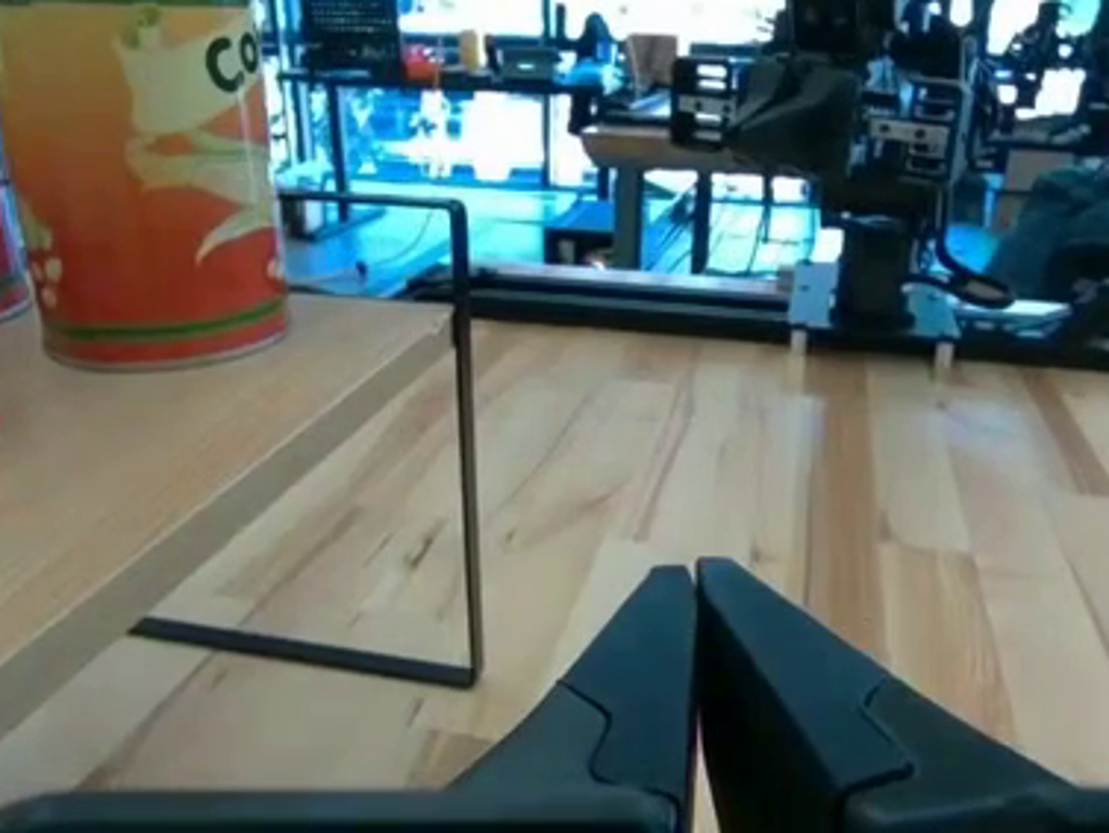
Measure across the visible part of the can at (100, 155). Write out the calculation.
Physical span ≈ 6.1 cm
Edge pixels: (9, 165), (266, 137)
Apparent span = sqrt((266 - 9)^2 + (165 - 137)^2) = 259 px
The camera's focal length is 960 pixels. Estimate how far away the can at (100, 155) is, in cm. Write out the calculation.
Depth = focal length * physical span / apparent span = 960 * 6.1 / 259 = 22.6 cm
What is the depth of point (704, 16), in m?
3.630
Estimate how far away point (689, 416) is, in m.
0.606
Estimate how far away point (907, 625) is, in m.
0.406
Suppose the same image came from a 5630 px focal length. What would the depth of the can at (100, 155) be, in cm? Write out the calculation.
Depth = focal length * physical span / apparent span = 5630 * 6.1 / 259 = 132.6 cm
